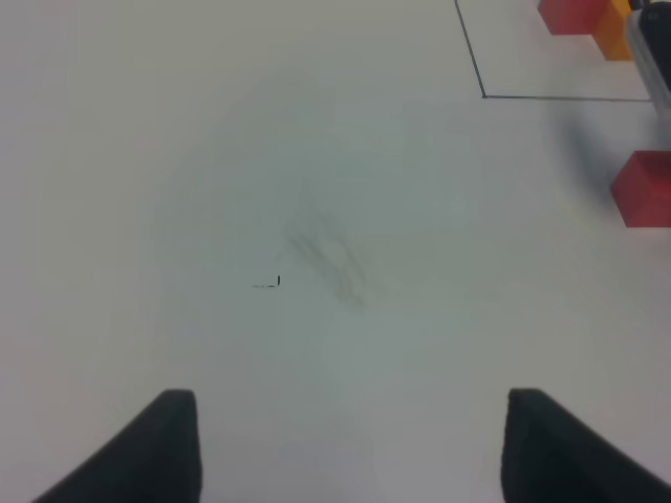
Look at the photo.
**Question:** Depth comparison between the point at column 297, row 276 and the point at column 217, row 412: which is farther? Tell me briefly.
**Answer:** That would be the point at column 297, row 276.

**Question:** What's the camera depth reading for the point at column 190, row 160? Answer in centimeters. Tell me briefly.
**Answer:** Somewhere near 48.4 cm.

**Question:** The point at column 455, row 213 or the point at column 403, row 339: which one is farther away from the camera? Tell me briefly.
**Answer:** The point at column 455, row 213, it's more distant.

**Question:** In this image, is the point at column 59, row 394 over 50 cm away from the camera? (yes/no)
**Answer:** No

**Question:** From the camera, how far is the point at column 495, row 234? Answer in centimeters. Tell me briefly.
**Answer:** Maybe 46.5 cm.

